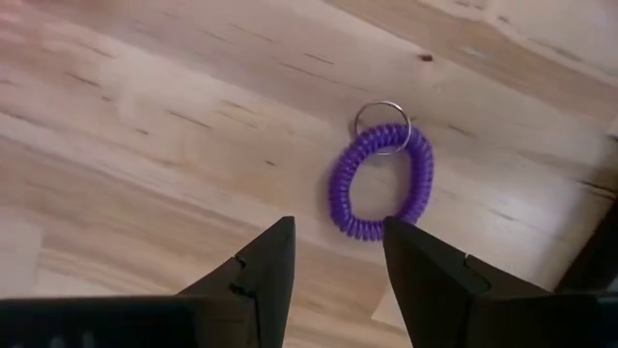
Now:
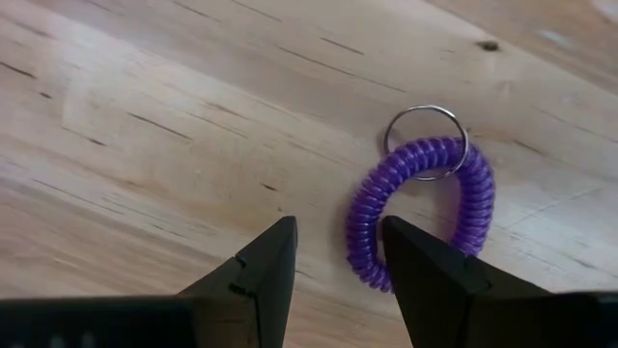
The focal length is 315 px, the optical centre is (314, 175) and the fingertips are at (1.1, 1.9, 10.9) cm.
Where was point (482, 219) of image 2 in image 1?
[426, 182]
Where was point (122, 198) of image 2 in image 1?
[161, 174]
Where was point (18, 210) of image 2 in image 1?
[85, 185]
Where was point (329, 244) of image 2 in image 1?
[314, 205]
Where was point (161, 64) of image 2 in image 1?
[191, 74]
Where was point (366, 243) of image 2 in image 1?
[343, 201]
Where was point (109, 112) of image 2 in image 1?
[152, 110]
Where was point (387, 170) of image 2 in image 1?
[356, 148]
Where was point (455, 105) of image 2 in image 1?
[402, 100]
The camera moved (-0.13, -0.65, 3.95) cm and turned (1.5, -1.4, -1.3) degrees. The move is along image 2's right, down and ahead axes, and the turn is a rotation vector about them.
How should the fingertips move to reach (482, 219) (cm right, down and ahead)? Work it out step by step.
Match in image 1: (426, 182)
Lens distortion: small
Corrected for the turn = (426, 182) rotated by (-1.5, 1.4, 1.3) degrees = (435, 193)
Parallax in x = 435 - 482 = -47 px
Pixels from centre = 435 - 314 = 121 px
Depth = (focal length * move right - pixels from centre * move ahead) / parallax = (315 * (-0.13) - 121 * 3.95) / (-47) = (-40.95 - 477.95) / (-47) = -518.9 / (-47) = 11.0 cm
Right of the camera = (x - centre x) * depth / focal length = (482 - 314) * 11.0 / 315 = 5.9 cm
Down from the camera = (y - centre y) * depth / focal length = (219 - 175) * 11.0 / 315 = 1.5 cm
Offset = (right, down, depth) - fingertips = (5.9, 1.5, 11.0) - (1.1, 1.9, 10.9) = (4.8, -0.4, 0.1) cm
Would the fingertips close on that exact spot? maybe
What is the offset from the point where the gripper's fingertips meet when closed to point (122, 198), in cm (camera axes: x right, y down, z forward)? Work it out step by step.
Match in image 1: (161, 174)
Lens distortion: small
Corrected for the turn = (161, 174) rotated by (-1.5, 1.4, 1.3) degrees = (170, 179)
Parallax in x = 170 - 122 = 48 px
Pixels from centre = 170 - 314 = -144 px
Depth = (focal length * move right - pixels from centre * move ahead) / parallax = (315 * (-0.13) - (-144) * 3.95) / 48 = (-40.95 - (-568.8)) / 48 = 527.85 / 48 = 11.0 cm
Right of the camera = (x - centre x) * depth / focal length = (122 - 314) * 11.0 / 315 = -6.7 cm
Down from the camera = (y - centre y) * depth / focal length = (198 - 175) * 11.0 / 315 = 0.8 cm
Offset = (right, down, depth) - fingertips = (-6.7, 0.8, 11.0) - (1.1, 1.9, 10.9) = (-7.8, -1.1, 0.1) cm
Would the fingertips close on that exact spot? no
